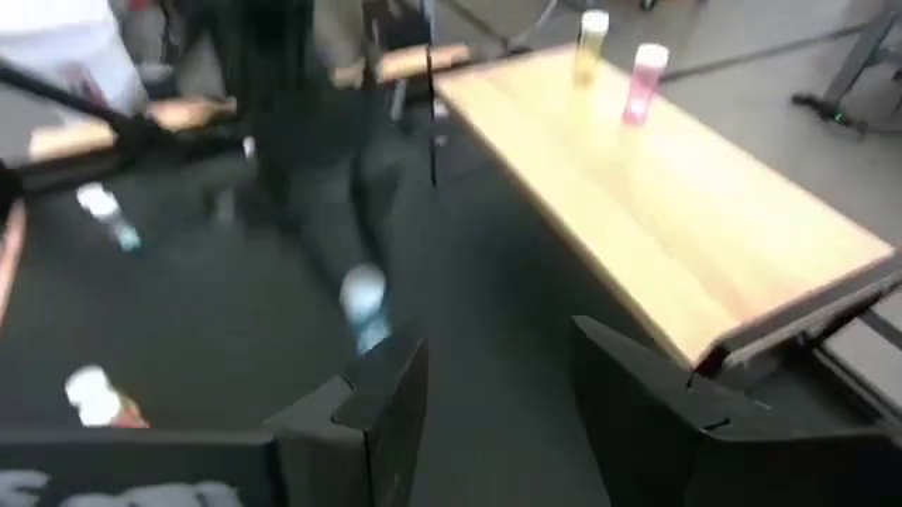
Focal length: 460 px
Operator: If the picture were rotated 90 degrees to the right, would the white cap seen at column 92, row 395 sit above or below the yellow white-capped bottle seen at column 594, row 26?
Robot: above
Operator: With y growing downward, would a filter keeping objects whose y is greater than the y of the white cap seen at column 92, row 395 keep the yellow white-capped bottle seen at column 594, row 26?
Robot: no
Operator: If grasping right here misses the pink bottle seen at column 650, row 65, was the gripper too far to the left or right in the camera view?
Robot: left
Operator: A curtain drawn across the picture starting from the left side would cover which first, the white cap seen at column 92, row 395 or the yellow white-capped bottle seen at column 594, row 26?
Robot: the white cap
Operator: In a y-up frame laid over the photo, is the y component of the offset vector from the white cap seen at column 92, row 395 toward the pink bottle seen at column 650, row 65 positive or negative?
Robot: positive
